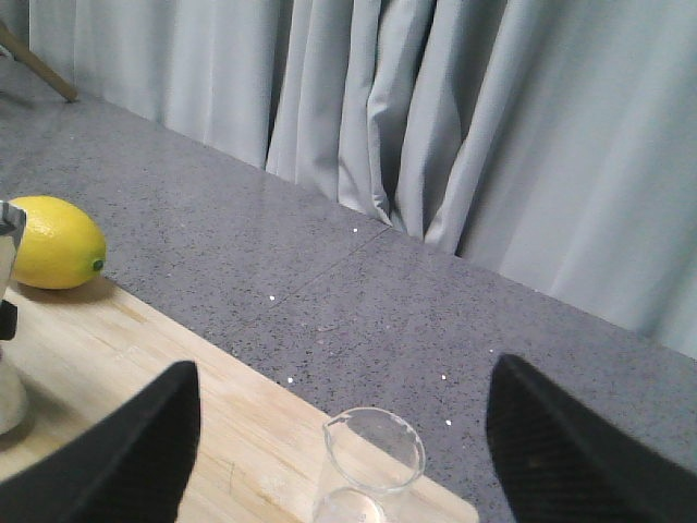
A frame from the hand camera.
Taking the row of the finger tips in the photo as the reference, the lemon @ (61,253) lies above it.
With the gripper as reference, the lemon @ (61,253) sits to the left.
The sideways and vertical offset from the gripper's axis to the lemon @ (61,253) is 19.6 centimetres left and 6.0 centimetres down.
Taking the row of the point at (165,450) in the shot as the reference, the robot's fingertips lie above it.
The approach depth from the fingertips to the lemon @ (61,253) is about 24.7 centimetres.
